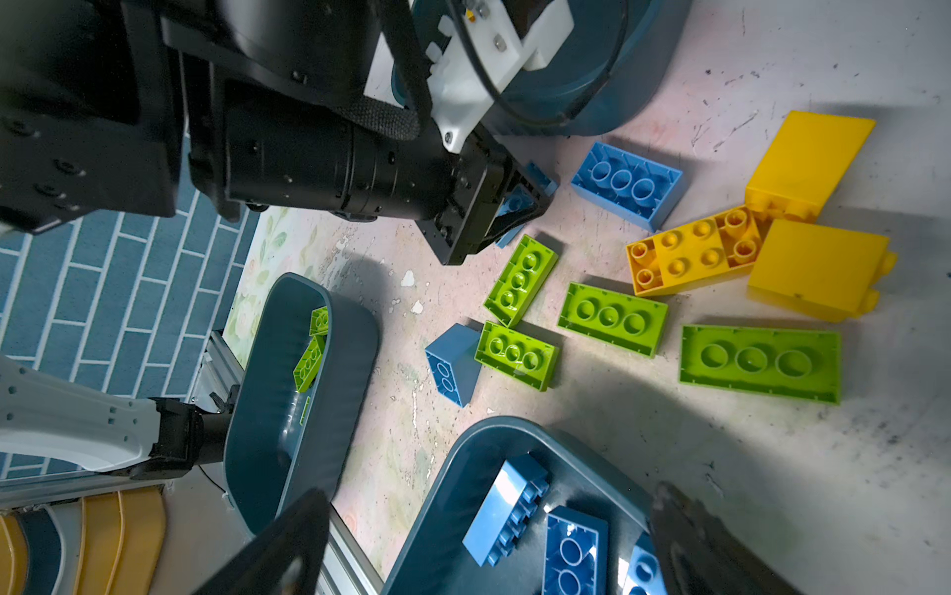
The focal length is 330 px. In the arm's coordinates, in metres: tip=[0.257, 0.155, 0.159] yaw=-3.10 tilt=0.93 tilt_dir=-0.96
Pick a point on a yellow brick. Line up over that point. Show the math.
Yellow brick: pixel (817, 143)
Going straight down, the gripper lands at: (580, 464)
Offset right in the image ~ 0.113 m
Offset up in the image ~ 0.134 m
Image right, in the arm's axes = (cos(yaw), sin(yaw)) = (cos(-3.10), sin(-3.10)) = (-0.999, -0.042)
Image up, in the arm's axes = (-sin(yaw), cos(yaw)) = (0.042, -0.999)
Move = offset right * image right + offset up * image up = 0.113 * (-0.999, -0.042) + 0.134 * (0.042, -0.999) = (-0.107, -0.139) m
Target = tip + move = (0.257, 0.155) + (-0.107, -0.139) = (0.150, 0.016) m
Distance to move = sqrt((-0.107)**2 + (-0.139)**2) = 0.175 m
Lined up before moving (within 0.02 m)? 0.175 >= 0.02, so no
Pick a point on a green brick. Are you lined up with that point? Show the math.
Green brick: pixel (510, 352)
Going straight down, the gripper lands at: (580, 464)
Offset right in the image ~ -0.066 m
Offset up in the image ~ 0.063 m
Image right, in the arm's axes = (cos(yaw), sin(yaw)) = (cos(-3.10), sin(-3.10)) = (-0.999, -0.042)
Image up, in the arm's axes = (-sin(yaw), cos(yaw)) = (0.042, -0.999)
Move = offset right * image right + offset up * image up = -0.066 * (-0.999, -0.042) + 0.063 * (0.042, -0.999) = (0.069, -0.060) m
Target = tip + move = (0.257, 0.155) + (0.069, -0.060) = (0.326, 0.095) m
Distance to move = sqrt(0.069**2 + (-0.060)**2) = 0.091 m
Lined up (within 0.02 m)? 0.091 >= 0.02, so no
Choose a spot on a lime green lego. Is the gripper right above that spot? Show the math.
Lime green lego: pixel (780, 362)
Going straight down, the gripper lands at: (580, 464)
Offset right in the image ~ 0.086 m
Offset up in the image ~ 0.044 m
Image right, in the arm's axes = (cos(yaw), sin(yaw)) = (cos(-3.10), sin(-3.10)) = (-0.999, -0.042)
Image up, in the arm's axes = (-sin(yaw), cos(yaw)) = (0.042, -0.999)
Move = offset right * image right + offset up * image up = 0.086 * (-0.999, -0.042) + 0.044 * (0.042, -0.999) = (-0.084, -0.048) m
Target = tip + move = (0.257, 0.155) + (-0.084, -0.048) = (0.173, 0.107) m
Distance to move = sqrt((-0.084)**2 + (-0.048)**2) = 0.097 m
Lined up (within 0.02 m)? 0.097 >= 0.02, so no
